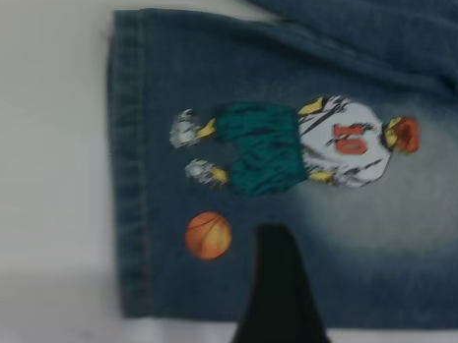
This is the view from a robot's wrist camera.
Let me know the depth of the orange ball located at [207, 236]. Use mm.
The orange ball located at [207, 236] sits about 363 mm away.
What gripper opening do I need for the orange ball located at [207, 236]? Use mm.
roughly 28 mm
